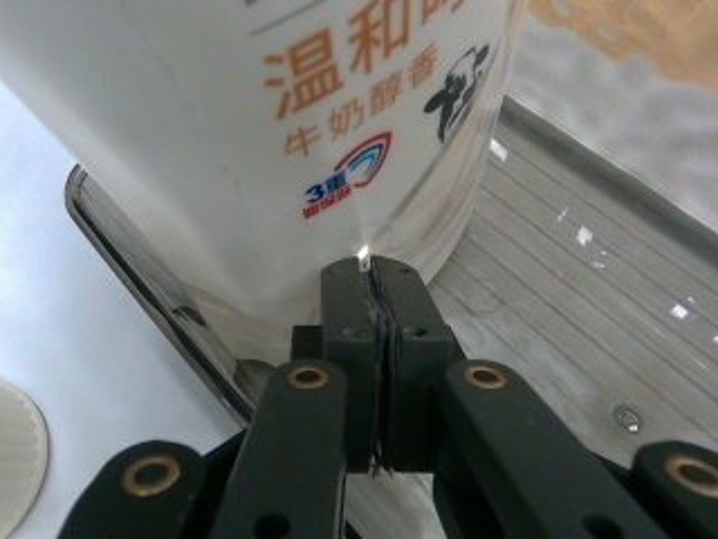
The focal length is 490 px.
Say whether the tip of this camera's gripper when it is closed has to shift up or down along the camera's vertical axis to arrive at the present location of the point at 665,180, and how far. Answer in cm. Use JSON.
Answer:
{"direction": "up", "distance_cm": 3.7}

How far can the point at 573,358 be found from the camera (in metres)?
0.159

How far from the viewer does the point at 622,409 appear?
153mm

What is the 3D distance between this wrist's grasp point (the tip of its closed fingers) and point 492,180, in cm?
9.7

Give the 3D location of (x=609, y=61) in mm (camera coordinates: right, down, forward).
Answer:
(79, -66, 161)

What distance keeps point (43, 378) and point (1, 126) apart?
0.127 metres

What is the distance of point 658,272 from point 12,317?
232 mm

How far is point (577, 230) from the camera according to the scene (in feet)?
0.580

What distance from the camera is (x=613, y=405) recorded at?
15.3cm

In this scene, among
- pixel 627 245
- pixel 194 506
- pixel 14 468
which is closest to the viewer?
pixel 194 506

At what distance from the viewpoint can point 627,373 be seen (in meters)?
0.157

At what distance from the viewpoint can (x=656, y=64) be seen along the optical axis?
0.151 metres

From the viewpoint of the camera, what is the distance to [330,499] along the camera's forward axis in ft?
0.166

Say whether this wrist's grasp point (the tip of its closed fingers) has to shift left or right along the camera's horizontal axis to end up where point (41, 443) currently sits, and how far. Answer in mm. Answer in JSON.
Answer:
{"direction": "left", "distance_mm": 105}

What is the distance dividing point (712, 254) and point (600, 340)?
5.0 cm

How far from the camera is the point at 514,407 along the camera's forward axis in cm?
6.6

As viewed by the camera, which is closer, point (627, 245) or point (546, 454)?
point (546, 454)

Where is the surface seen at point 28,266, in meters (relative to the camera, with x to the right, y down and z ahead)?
(-0.131, -0.001, 0.183)

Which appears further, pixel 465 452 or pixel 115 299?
pixel 115 299

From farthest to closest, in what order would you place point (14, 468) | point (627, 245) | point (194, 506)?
point (627, 245), point (14, 468), point (194, 506)

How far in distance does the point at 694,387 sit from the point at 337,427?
0.140 meters

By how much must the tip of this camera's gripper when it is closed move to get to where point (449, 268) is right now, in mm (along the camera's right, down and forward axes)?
(31, -7, 61)

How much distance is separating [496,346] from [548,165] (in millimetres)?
74

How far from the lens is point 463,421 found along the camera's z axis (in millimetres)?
65

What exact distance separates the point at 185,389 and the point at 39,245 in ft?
0.293

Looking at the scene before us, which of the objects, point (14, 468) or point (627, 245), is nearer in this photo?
point (14, 468)

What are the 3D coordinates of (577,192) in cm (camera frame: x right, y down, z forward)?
(7.9, -2.8, 18.3)
